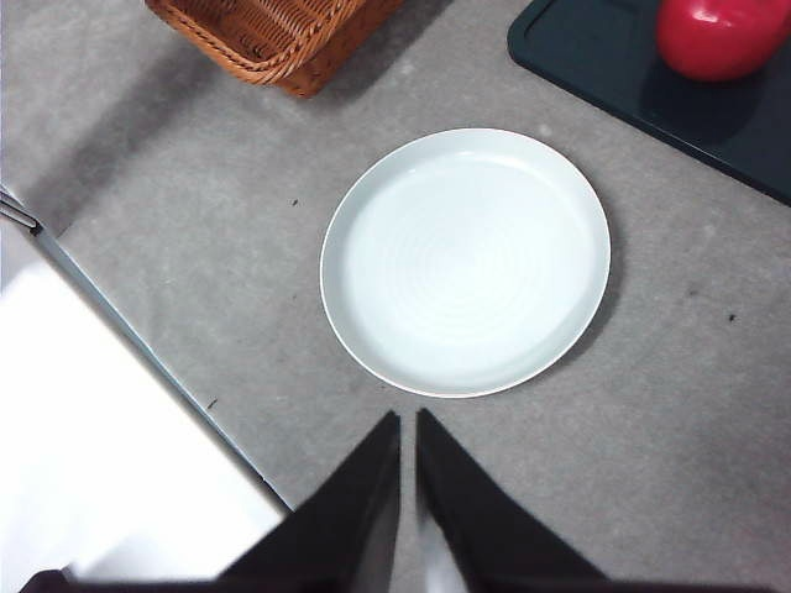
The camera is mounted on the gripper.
The physical width of the plate comes out to 0.19 m.
Seen from the camera, the plate lies at a depth of 0.37 m.
Out of the tomato and the tray, the one further from the camera is the tray.
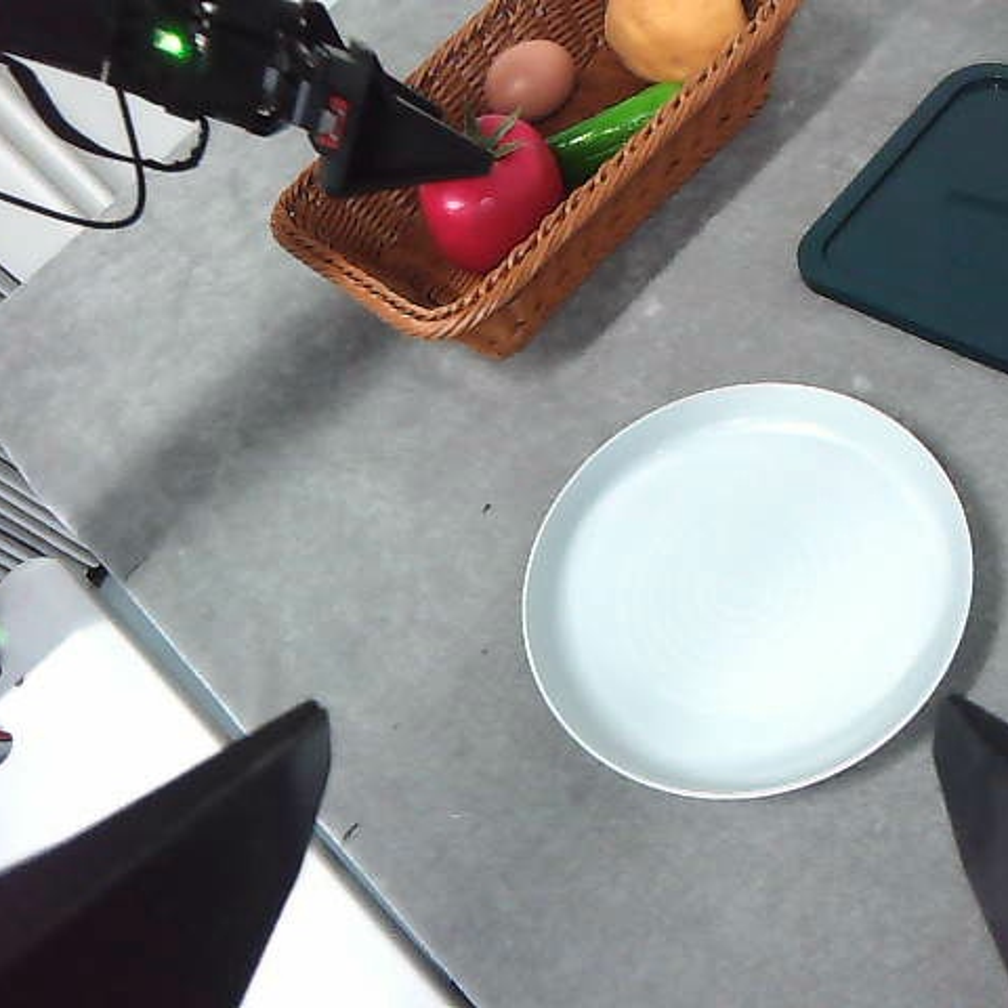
The physical width of the white plate comes out to 0.19 m.
Seen from the camera, the white plate lies at a depth of 0.40 m.
